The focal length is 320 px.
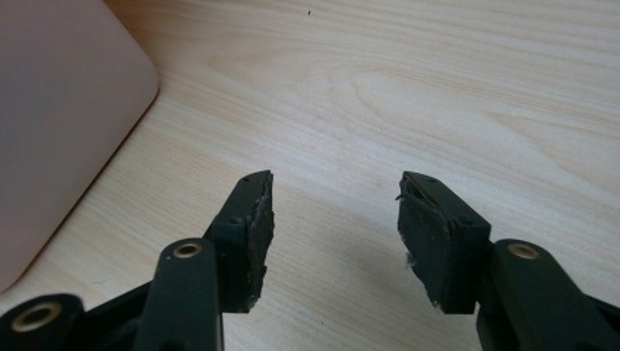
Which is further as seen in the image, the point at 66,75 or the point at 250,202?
the point at 66,75

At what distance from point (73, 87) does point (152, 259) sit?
0.277ft

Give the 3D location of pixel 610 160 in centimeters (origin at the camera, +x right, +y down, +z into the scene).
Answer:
(12.5, -0.6, 13.1)

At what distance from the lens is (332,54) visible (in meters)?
0.18

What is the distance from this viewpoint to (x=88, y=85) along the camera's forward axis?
0.14 meters

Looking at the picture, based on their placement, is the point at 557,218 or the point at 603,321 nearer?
the point at 603,321

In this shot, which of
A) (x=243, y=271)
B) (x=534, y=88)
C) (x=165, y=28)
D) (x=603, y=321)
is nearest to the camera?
(x=603, y=321)

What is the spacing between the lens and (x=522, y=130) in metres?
0.14

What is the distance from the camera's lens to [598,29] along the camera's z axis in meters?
0.16

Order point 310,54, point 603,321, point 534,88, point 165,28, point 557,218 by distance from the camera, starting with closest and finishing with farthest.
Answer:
point 603,321
point 557,218
point 534,88
point 310,54
point 165,28

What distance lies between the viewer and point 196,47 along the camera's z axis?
0.20 m

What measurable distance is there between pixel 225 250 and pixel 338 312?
70 mm

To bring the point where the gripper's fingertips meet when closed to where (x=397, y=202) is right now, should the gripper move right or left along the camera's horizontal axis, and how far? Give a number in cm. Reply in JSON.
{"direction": "right", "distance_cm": 2.9}

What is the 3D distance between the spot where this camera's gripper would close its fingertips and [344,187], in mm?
34

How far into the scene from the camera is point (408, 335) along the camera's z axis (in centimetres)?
11.8

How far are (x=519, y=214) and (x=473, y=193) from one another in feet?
0.06

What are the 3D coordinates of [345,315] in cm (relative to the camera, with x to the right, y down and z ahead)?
(1.4, 5.5, 12.4)

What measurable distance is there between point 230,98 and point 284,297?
0.11 metres

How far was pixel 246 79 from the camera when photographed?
180 millimetres

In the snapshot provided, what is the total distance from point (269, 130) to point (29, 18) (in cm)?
10.2

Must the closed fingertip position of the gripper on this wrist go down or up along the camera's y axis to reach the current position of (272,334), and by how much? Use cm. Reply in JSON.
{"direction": "down", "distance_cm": 5.7}

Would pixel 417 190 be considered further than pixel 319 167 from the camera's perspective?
No

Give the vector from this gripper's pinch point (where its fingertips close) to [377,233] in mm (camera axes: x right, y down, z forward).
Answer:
(20, 18, 23)

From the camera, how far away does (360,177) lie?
14.6 cm

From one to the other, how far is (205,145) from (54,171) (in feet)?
0.22

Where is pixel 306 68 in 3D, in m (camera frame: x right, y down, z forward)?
(-0.002, -0.060, 0.177)

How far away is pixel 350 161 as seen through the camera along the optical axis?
15.0cm
